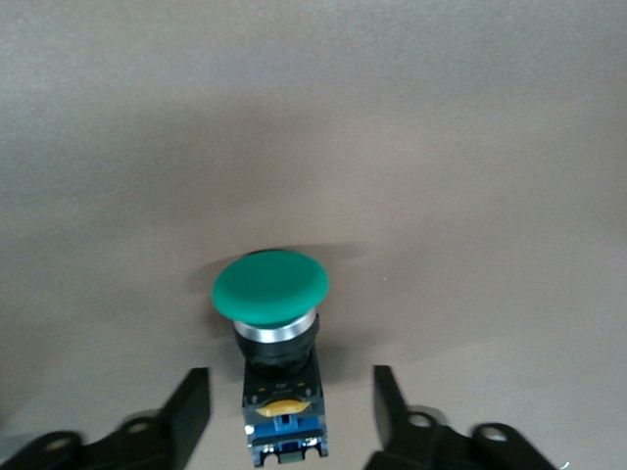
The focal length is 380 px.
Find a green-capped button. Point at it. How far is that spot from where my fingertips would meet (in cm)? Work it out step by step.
Where the fingertips would meet: at (292, 382), depth ≈ 16.4 cm
Green-capped button: at (268, 288), depth ≈ 12.3 cm
Ahead = object depth - fingertip depth = 12.3 - 16.4 = -4.1 cm
Right of the fingertips ≈ -0.5 cm
Down from the fingertips ≈ -4.6 cm
Distance = √(ahead² + right² + down²) = √((-4.1)² + (-0.5)² + (-4.6)²) = 6.2 cm
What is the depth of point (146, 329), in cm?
14.9
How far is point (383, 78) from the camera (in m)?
0.122
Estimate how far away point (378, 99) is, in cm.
12.4
